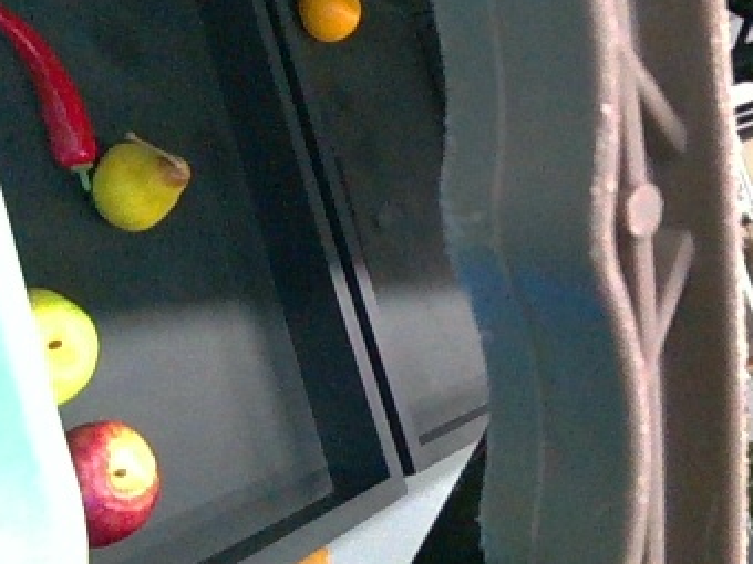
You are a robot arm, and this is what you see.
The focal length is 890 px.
If I'm looking into the lens and want the orange-yellow fruit at (333,9) moved next to the pear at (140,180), do I move it to my right or left? Return JSON.
Answer: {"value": "right"}
If the red apple were pushed sideways toward the image's nearest edge, would it go right or left? Return JSON.
Answer: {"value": "left"}
Measuring sideways from the red apple, which edge of the frame, right or left, could a ruler reach in the shortest distance? Return JSON.
Answer: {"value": "left"}
If the image were flipped only top to bottom, which side of the orange-yellow fruit at (333,9) would the pear be on, right or left? Return JSON.
Answer: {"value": "left"}
A robot ignoring depth compares the image sizes of the red apple and the orange-yellow fruit at (333,9). Would it underestimate or overestimate the true size of the orange-yellow fruit at (333,9) relative to the red apple? Return JSON.
Answer: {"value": "underestimate"}
